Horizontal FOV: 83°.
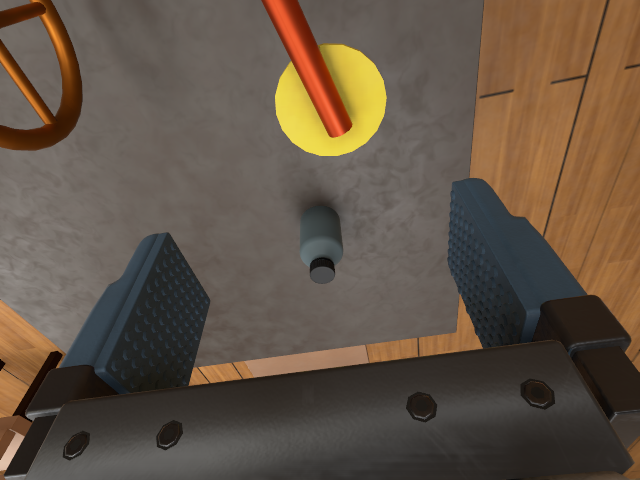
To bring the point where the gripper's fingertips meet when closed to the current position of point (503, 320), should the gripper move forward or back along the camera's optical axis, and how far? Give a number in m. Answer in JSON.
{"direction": "back", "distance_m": 0.044}

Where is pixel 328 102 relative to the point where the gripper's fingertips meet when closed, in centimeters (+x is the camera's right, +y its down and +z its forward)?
(0.9, -11.7, 16.9)

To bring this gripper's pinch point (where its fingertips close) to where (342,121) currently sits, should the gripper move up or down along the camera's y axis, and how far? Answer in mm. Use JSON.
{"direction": "up", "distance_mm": 106}

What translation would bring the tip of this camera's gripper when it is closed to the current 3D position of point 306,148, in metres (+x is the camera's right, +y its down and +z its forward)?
(-0.012, -0.092, 0.219)

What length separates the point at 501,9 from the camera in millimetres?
1098

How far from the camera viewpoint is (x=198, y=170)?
599 mm

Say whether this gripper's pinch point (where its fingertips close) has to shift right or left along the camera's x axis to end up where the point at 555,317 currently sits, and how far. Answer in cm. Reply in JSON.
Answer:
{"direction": "right", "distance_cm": 4.8}

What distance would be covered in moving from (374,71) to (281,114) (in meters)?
0.089

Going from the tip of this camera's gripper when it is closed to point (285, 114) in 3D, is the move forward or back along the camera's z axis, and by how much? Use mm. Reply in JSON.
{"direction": "forward", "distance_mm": 197}

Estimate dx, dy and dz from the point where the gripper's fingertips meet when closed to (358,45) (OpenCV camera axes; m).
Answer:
(0.053, -0.263, 0.351)

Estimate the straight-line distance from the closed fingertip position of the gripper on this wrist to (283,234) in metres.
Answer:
0.566

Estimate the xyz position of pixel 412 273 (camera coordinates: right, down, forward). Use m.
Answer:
(0.198, 0.072, 0.774)

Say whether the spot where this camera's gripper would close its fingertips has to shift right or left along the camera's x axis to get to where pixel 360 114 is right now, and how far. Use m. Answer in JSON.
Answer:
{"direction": "right", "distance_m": 0.039}

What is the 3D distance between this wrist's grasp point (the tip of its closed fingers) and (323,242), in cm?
44.8

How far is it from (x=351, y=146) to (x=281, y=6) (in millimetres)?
134

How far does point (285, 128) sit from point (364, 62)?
0.090 m

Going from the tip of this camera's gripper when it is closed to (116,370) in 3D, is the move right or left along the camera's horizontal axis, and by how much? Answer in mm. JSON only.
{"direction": "left", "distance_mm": 48}

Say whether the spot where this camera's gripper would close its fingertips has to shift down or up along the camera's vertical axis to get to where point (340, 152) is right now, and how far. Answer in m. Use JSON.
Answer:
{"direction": "up", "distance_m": 0.089}

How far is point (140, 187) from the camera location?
24.29 inches

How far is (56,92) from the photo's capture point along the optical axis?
20.14 inches
